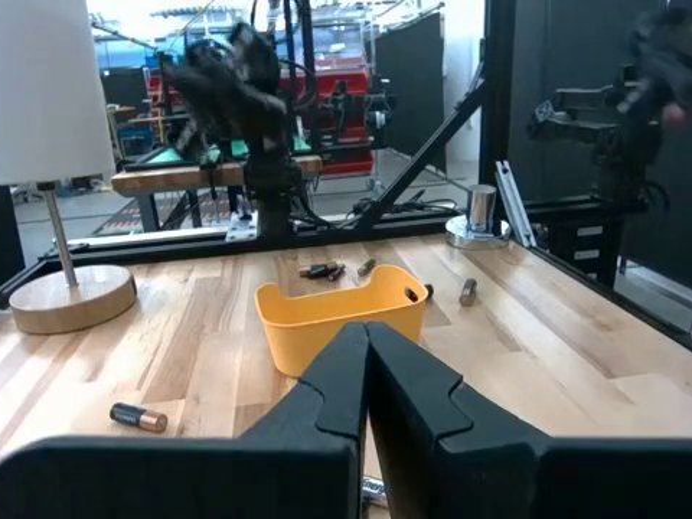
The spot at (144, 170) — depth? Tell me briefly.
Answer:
Close to 65.2in.
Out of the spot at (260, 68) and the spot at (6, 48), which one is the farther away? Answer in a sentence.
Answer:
I'd go with the spot at (260, 68).
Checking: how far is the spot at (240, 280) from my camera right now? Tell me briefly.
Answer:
25.0in from the camera.
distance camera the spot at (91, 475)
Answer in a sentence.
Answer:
I'd say 1.3in.
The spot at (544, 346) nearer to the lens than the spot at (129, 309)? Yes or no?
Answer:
Yes.
